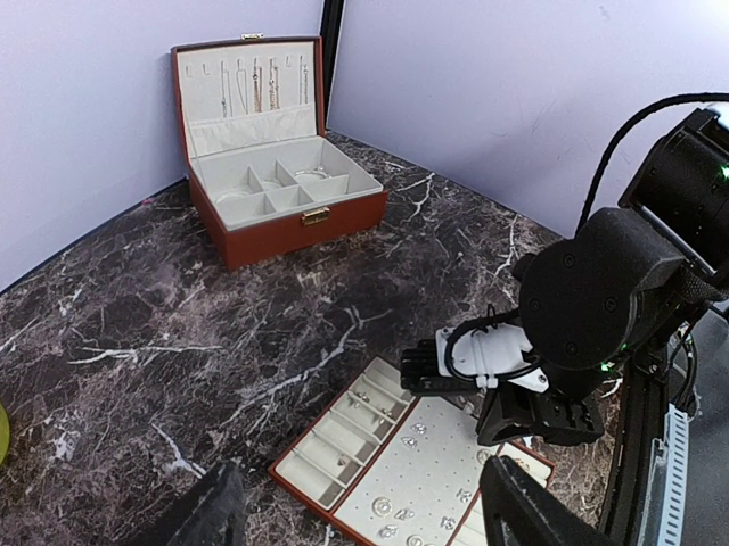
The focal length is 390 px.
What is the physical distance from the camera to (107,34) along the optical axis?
355 millimetres

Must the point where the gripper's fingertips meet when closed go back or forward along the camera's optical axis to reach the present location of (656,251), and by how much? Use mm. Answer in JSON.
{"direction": "forward", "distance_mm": 32}

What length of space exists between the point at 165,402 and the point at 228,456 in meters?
0.081

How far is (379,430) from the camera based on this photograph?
31.4 centimetres

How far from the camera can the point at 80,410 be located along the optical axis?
29.2 centimetres

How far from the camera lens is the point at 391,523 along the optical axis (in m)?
0.257

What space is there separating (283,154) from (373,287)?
27.3 centimetres

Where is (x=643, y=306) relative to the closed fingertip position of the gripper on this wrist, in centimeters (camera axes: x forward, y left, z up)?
(4.3, -12.1, 4.0)

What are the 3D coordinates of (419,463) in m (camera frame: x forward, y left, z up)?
(0.298, -0.054, -0.158)

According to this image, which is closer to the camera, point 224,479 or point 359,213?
point 224,479

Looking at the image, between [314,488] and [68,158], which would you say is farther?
[68,158]

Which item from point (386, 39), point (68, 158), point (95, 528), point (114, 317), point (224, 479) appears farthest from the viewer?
point (386, 39)

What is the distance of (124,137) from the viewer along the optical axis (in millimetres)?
463

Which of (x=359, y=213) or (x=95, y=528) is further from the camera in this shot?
(x=359, y=213)

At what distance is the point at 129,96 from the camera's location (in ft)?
1.425

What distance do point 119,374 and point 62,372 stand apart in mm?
68

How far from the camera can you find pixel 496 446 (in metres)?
0.313

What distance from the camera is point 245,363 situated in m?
0.369

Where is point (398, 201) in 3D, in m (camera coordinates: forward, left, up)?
(0.619, -0.069, 0.117)

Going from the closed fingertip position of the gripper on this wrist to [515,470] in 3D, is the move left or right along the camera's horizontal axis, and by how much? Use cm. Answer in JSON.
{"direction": "right", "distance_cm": 3.5}

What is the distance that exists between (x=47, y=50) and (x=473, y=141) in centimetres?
71.4

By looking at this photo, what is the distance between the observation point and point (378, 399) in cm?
33.6

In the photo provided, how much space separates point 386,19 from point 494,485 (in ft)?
2.631

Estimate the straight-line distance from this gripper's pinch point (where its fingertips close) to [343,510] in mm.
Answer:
211

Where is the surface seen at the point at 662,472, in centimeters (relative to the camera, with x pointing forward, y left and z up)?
(31.6, -35.8, -23.1)

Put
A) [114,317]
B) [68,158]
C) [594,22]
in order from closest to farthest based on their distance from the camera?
1. [114,317]
2. [68,158]
3. [594,22]

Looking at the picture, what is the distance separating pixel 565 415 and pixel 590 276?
12.5 cm
